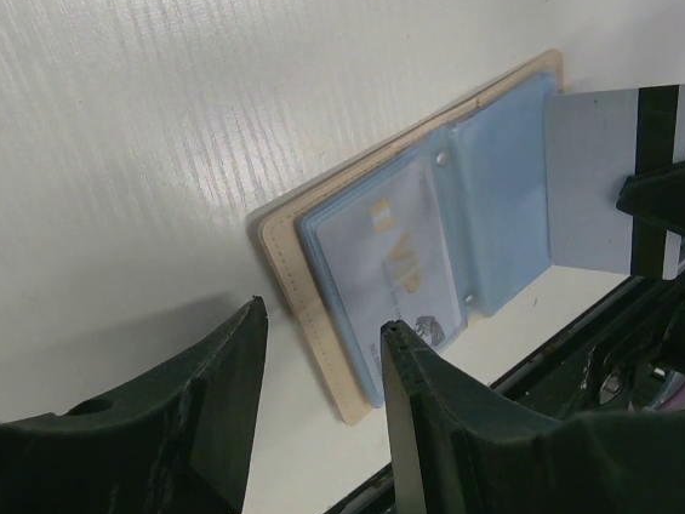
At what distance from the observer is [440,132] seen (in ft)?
0.601

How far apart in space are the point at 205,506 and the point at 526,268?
197 millimetres

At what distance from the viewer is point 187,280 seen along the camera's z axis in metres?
0.145

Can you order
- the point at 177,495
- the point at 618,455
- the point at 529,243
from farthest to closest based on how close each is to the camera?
the point at 529,243 → the point at 177,495 → the point at 618,455

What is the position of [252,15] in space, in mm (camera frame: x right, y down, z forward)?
(-25, -67, 133)

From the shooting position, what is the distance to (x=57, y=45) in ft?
0.363

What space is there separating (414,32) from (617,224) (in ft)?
0.400

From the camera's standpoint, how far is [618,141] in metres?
0.193

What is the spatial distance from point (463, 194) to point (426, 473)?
148mm

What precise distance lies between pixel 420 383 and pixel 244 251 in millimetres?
81

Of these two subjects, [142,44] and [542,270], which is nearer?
[142,44]

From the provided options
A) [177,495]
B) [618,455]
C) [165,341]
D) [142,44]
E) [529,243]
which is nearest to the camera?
[618,455]

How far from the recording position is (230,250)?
0.492 feet

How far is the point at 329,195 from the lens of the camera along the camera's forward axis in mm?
163

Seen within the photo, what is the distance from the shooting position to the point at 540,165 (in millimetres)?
220

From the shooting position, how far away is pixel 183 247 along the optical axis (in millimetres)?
141

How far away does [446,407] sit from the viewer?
78mm

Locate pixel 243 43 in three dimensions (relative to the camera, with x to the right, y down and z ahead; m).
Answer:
(-0.028, -0.060, 0.134)

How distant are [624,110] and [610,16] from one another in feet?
0.225

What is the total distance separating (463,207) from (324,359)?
8.5cm

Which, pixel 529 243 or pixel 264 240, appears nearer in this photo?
pixel 264 240

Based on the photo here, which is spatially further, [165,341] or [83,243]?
[165,341]

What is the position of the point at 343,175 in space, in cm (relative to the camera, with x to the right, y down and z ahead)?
(0.0, -2.8, 16.4)
